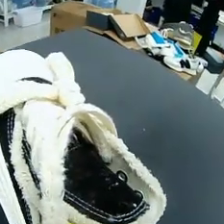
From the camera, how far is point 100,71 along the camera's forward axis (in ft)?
1.736

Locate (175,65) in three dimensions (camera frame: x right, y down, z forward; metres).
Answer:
(0.408, -0.296, 1.223)

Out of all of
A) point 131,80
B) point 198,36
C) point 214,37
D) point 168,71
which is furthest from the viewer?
point 214,37

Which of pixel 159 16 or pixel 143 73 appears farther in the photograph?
pixel 159 16

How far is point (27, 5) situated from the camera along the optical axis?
2.692 m

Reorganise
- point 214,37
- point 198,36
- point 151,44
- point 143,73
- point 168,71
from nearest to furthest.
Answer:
point 198,36
point 143,73
point 168,71
point 151,44
point 214,37

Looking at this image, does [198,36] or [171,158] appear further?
[171,158]

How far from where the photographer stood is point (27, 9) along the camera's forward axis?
2.609 metres

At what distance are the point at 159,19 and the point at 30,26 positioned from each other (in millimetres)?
2647

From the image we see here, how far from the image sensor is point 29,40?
89.07 inches

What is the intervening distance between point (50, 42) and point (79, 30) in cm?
17.4

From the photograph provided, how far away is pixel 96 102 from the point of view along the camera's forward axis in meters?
0.431

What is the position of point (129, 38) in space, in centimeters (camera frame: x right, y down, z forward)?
(14.1, -50.8, 135.9)

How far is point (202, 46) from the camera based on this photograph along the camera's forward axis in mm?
271

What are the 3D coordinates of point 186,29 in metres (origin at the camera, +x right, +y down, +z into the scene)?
(0.579, -0.621, 1.365)

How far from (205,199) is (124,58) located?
458 mm

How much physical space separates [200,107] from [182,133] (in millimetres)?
155

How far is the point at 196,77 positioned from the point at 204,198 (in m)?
1.223

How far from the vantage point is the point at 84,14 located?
5.040 ft

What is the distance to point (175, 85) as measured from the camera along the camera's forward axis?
0.580 metres

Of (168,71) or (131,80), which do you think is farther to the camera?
(168,71)

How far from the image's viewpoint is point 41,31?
99.73 inches

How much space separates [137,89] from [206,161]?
9.18 inches
